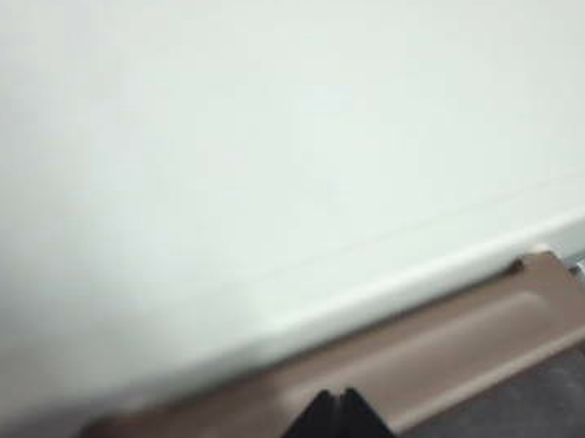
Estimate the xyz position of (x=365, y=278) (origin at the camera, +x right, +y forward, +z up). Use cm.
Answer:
(1.7, 16.8, -1.3)

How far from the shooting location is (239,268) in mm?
162

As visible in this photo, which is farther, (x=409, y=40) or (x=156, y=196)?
(x=409, y=40)

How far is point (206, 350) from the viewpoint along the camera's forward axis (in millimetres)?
150

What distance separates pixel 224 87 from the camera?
0.195 meters

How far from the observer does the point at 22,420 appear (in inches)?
5.33

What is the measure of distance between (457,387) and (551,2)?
6.13 inches

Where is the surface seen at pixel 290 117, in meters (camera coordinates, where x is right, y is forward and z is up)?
(-0.001, 0.194, 0.026)

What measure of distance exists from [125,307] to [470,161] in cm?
10.2

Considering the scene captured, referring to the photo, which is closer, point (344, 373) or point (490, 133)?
point (344, 373)

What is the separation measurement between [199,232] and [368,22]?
0.099 meters

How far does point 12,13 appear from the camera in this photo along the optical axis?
19.3 cm

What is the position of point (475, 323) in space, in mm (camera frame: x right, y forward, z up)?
(46, 184, -26)

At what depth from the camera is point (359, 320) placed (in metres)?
0.172

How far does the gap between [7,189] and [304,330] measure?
0.227 feet

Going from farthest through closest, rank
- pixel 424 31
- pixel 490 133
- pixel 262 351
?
1. pixel 424 31
2. pixel 490 133
3. pixel 262 351

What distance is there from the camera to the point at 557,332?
0.617ft

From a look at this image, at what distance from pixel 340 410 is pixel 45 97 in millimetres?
110

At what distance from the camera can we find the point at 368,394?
16.5 centimetres

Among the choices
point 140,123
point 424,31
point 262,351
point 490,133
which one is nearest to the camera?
point 262,351

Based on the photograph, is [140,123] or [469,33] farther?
[469,33]

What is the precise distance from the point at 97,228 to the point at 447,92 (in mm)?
110

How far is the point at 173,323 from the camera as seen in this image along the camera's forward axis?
0.150 m
